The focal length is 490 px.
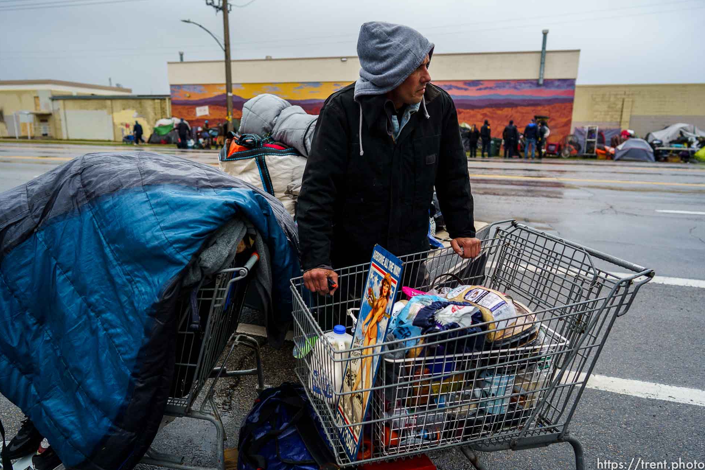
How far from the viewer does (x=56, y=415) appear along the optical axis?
1.86 m

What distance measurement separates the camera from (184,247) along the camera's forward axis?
183 centimetres

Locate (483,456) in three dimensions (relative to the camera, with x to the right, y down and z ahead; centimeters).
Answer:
(72, 122, 272)

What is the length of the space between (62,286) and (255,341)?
3.92ft

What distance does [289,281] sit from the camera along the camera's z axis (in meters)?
2.32

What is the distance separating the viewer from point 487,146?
25369 mm

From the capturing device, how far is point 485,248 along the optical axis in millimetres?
2657

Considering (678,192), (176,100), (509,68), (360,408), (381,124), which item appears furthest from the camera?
(176,100)

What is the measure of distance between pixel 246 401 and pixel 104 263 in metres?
1.60

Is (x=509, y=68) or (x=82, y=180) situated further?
(x=509, y=68)

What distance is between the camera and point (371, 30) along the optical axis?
228 centimetres

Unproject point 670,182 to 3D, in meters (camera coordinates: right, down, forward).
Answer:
(9.27, -1.53, 14.43)

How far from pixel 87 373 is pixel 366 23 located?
189cm

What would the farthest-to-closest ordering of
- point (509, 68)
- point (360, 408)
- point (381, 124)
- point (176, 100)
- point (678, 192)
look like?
point (176, 100), point (509, 68), point (678, 192), point (381, 124), point (360, 408)

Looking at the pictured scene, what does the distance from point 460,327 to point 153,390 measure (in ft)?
3.77

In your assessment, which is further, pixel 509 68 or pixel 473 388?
pixel 509 68

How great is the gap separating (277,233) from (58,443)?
115cm

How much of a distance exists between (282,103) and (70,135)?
1745 inches

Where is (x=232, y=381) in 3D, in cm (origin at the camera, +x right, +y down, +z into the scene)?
(-82, 100, 338)

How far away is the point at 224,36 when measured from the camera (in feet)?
75.5

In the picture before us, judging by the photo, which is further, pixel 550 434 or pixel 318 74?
pixel 318 74

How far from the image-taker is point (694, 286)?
5.30 metres

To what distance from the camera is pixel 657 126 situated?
29.6 metres
